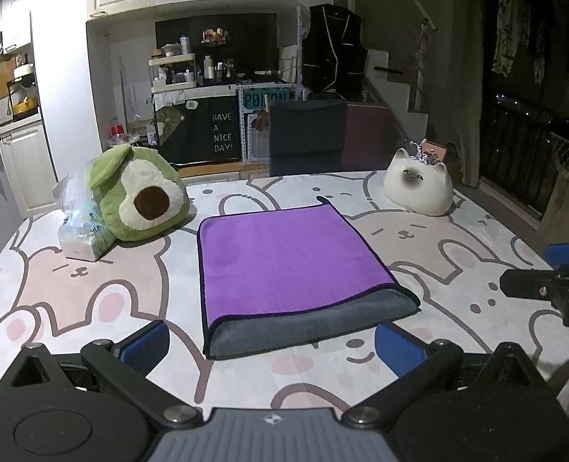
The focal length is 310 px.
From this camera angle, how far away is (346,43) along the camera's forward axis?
188.7 centimetres

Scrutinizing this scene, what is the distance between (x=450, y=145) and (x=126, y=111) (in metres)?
3.170

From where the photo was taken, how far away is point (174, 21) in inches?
75.56

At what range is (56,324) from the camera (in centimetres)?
36.3

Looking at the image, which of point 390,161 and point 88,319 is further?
point 390,161

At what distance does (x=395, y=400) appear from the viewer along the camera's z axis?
6.3cm

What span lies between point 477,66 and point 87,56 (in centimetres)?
328.8

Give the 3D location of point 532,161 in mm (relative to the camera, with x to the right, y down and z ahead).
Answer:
(2235, -662, 2100)

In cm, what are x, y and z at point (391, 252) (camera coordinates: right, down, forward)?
(19.3, 3.7, 53.8)

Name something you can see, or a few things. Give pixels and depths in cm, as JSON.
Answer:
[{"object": "plastic tissue pack", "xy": [79, 229], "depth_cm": 46.8}, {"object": "purple towel", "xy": [285, 254], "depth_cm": 51.9}, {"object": "rabbit-print cloth", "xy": [84, 292], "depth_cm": 42.8}, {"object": "avocado plush", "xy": [139, 195], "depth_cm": 52.4}, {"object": "dark chair", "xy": [308, 136], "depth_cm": 139.6}]

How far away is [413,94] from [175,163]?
200.0 cm

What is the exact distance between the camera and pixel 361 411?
0.193 feet

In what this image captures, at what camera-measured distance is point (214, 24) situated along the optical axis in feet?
6.627

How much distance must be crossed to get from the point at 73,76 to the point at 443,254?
2295 mm

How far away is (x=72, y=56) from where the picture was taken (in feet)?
4.884

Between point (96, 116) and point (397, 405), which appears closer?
point (397, 405)

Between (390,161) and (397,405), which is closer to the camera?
(397,405)

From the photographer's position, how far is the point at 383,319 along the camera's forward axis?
0.398 meters
